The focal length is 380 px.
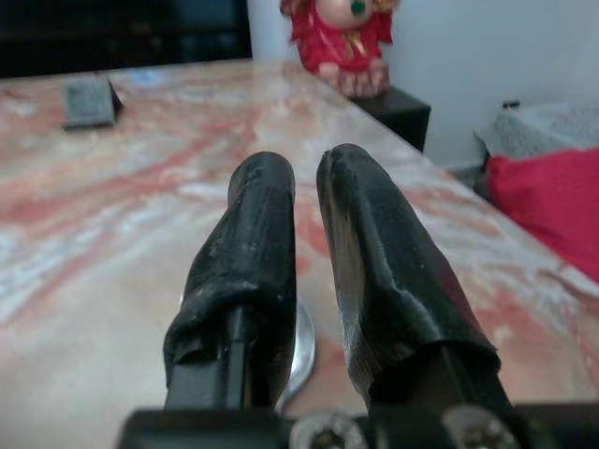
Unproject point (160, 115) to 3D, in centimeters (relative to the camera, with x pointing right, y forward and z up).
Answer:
(-18.9, 51.6, 14.2)

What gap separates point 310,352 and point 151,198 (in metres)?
0.201

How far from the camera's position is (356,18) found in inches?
35.95

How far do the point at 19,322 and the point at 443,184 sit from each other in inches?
13.02

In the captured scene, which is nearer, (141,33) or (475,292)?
(475,292)

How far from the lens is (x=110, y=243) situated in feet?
0.873

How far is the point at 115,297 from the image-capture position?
22.5 centimetres

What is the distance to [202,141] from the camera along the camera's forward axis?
432 millimetres

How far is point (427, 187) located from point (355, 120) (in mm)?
193

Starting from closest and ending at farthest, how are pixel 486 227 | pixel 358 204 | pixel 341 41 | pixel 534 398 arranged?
1. pixel 358 204
2. pixel 534 398
3. pixel 486 227
4. pixel 341 41

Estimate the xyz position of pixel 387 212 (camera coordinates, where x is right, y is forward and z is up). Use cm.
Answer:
(1.6, 6.7, 0.1)

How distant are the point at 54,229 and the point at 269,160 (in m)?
0.260

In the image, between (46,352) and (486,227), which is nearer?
(46,352)

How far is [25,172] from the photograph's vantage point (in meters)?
0.359

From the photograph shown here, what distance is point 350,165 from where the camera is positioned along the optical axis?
82 millimetres

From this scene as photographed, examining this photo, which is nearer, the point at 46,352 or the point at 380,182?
the point at 380,182

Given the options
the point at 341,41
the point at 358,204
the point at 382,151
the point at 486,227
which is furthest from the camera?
the point at 341,41

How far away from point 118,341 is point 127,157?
24.9 cm

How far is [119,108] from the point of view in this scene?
539mm

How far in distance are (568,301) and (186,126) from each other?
428 millimetres

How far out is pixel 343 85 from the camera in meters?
0.955

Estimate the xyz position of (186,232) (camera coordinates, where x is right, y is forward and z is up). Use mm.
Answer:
(-82, 276, -9)

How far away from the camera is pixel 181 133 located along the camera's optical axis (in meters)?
0.455
